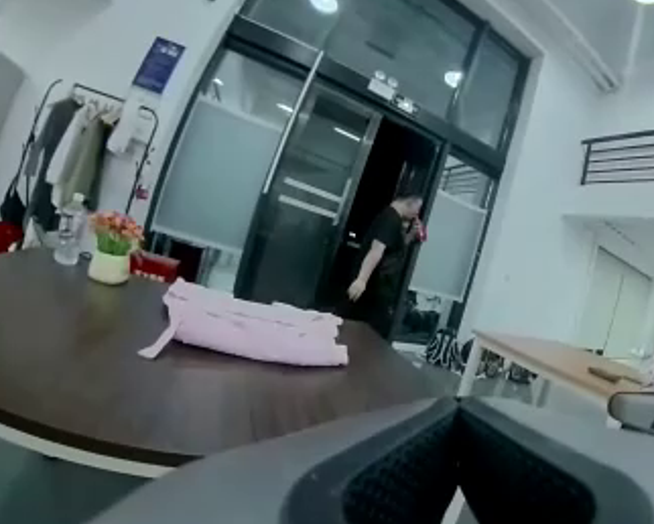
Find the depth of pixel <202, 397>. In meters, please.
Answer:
About 0.49 m
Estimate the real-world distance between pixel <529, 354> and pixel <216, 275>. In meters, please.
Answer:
About 2.77 m
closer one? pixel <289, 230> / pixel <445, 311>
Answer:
Pixel <289, 230>
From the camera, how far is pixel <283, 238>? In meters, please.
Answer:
About 3.09 m
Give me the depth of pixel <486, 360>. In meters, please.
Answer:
About 2.94 m
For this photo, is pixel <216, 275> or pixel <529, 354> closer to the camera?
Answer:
Pixel <529, 354>
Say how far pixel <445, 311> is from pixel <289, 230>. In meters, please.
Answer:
About 2.19 m
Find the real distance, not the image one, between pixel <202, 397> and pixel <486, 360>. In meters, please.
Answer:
About 3.21 m
